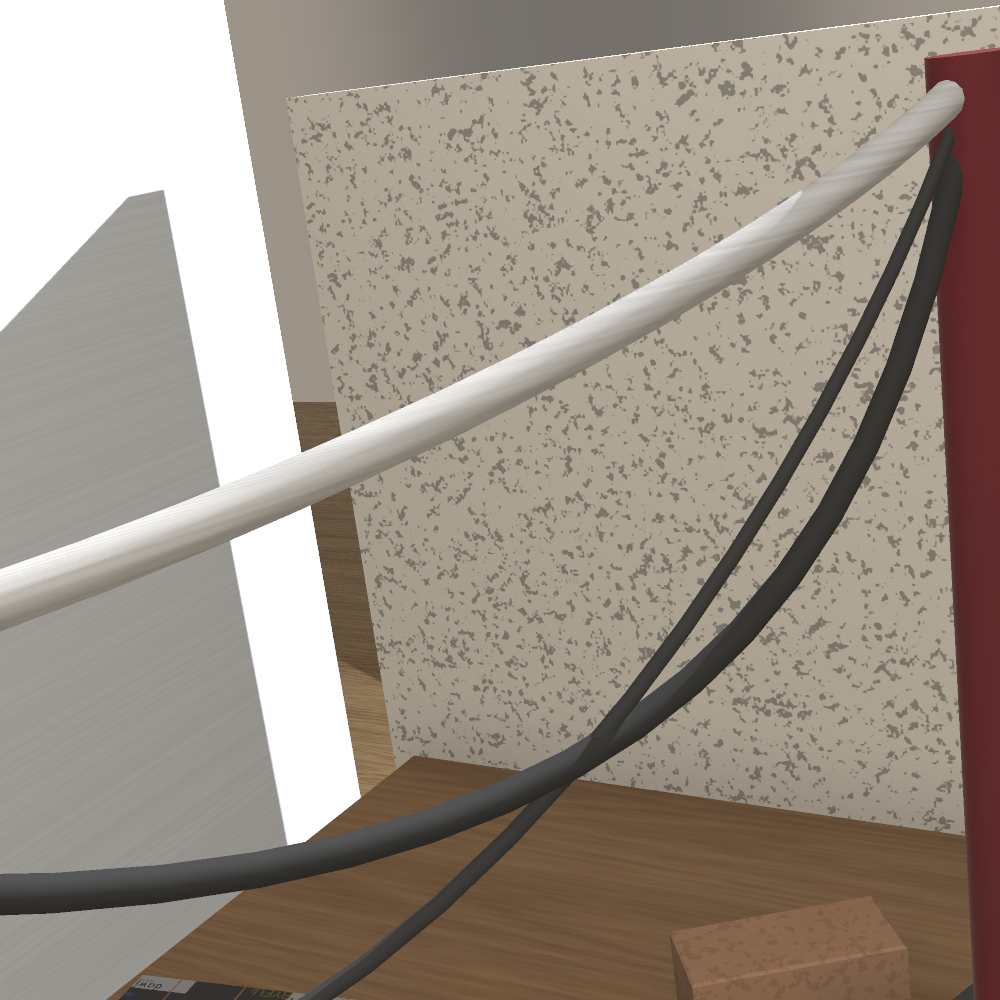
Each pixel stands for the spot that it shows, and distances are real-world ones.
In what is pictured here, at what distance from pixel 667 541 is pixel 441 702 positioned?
150 mm

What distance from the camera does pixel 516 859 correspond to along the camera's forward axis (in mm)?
623

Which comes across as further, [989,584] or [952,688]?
[952,688]

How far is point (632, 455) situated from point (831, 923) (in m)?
0.203

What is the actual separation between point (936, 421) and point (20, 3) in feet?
1.223

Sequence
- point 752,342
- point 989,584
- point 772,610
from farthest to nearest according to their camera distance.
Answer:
point 752,342, point 989,584, point 772,610

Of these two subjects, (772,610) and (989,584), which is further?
(989,584)

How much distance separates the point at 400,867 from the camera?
629mm

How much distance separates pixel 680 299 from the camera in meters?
0.294

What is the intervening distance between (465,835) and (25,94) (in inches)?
13.49

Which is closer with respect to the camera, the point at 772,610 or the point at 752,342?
the point at 772,610

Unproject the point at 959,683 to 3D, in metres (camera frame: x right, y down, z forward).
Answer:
(0.117, 0.047, 0.392)

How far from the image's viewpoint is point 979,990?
41.5cm

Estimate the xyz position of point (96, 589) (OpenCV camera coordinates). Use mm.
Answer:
(-59, 13, 225)

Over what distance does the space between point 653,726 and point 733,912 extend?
28.4cm

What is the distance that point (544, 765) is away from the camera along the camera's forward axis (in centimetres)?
29.2

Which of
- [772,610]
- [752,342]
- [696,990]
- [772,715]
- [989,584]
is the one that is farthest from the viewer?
[772,715]

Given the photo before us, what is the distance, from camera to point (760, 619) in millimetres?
324

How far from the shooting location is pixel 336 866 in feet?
0.855

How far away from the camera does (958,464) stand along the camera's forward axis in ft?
1.220

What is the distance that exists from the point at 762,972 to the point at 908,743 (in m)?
0.149

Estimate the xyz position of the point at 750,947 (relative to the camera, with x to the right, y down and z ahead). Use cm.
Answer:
(8.0, 14.2, 49.2)

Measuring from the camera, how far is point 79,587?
22.3cm
